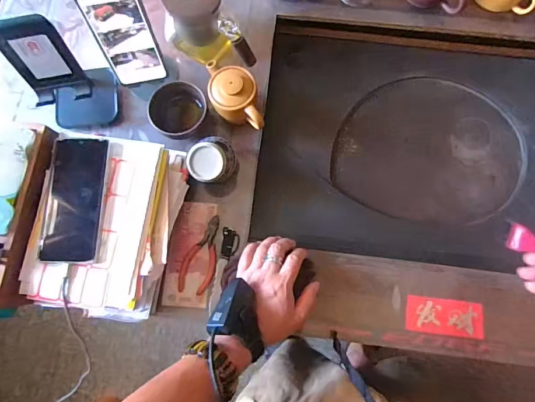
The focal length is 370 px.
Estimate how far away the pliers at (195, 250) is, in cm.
55.8
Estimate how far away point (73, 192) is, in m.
0.485
